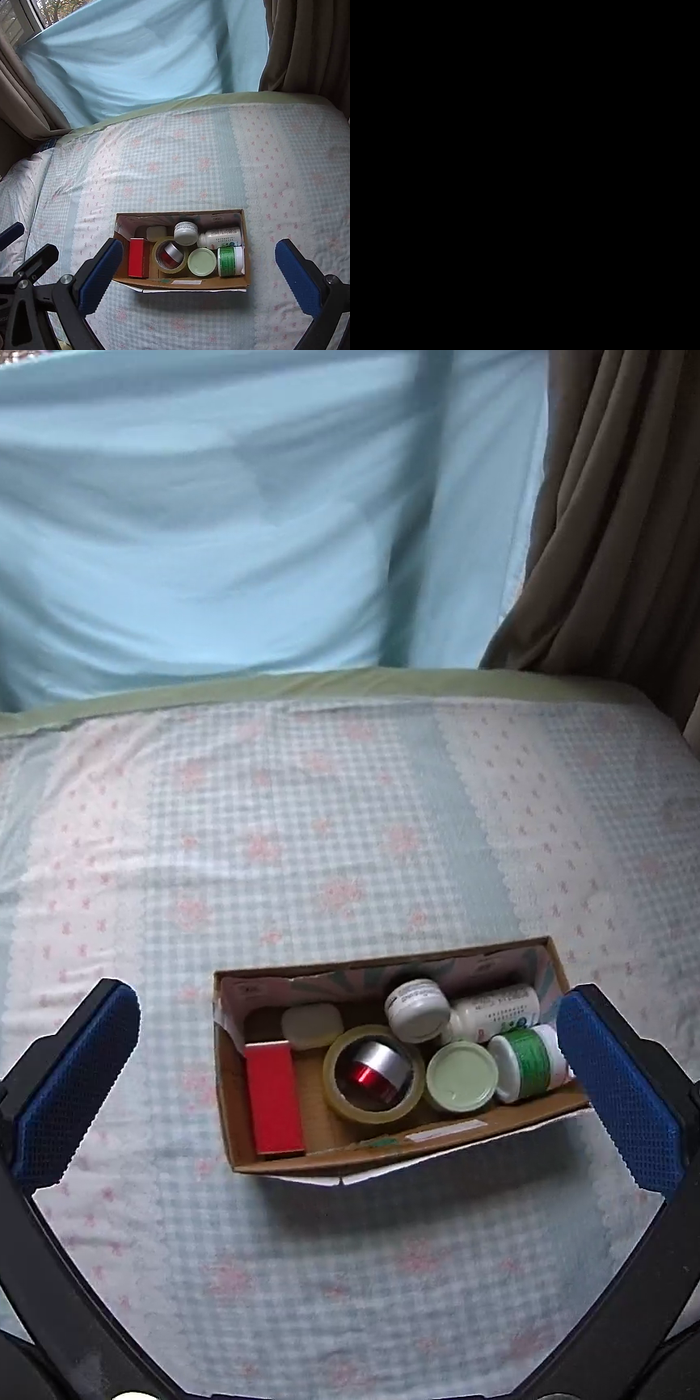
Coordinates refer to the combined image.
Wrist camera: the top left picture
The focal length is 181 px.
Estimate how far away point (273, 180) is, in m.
0.494
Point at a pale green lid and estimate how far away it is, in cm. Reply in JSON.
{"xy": [201, 261], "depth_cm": 40.4}
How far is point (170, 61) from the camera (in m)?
0.732
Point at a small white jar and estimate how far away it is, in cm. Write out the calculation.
Location: (185, 231)
Opposite edges: (173, 233), (198, 233)
Span in pixels = 198 − 173 = 25 px
Physical span ≈ 5.6 cm
Distance = focal length × physical span / span in pixels = 181 × 5.6 / 25 = 40.5 cm
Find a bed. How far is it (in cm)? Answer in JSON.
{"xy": [301, 179], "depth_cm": 47.8}
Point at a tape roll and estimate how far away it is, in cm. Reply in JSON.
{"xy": [159, 264], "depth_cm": 41.5}
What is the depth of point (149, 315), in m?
0.388
